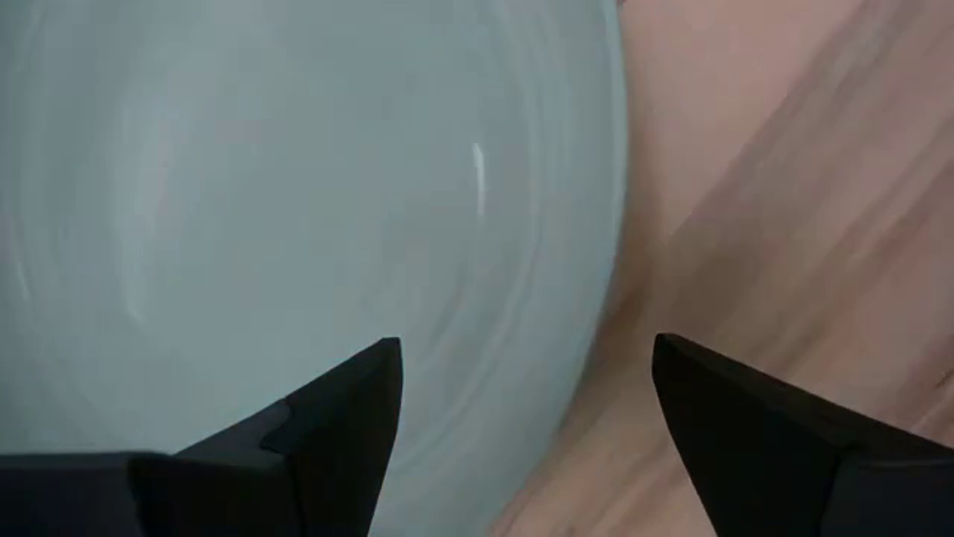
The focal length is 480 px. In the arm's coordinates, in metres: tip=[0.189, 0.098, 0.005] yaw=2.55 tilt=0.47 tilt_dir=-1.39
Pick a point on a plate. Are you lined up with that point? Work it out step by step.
Plate: pixel (313, 173)
Where the gripper would land: (546, 343)
Offset right in the picture ≈ -0.075 m
Offset up in the picture ≈ 0.050 m
Picture right, in the arm's axes = (cos(yaw), sin(yaw)) = (cos(2.55), sin(2.55)) = (-0.830, 0.558)
Picture up, in the arm's axes = (-sin(yaw), cos(yaw)) = (-0.558, -0.830)
Move = offset right × picture right + offset up × picture up = -0.075 × (-0.830, 0.558) + 0.050 × (-0.558, -0.830) = (0.034, -0.083) m
Target = tip + move = (0.189, 0.098) + (0.034, -0.083) = (0.223, 0.015) m
Distance to move = √(0.034² + (-0.083)²) = 0.090 m
Lined up (within 0.02 m)? 0.090 ≥ 0.02, so no
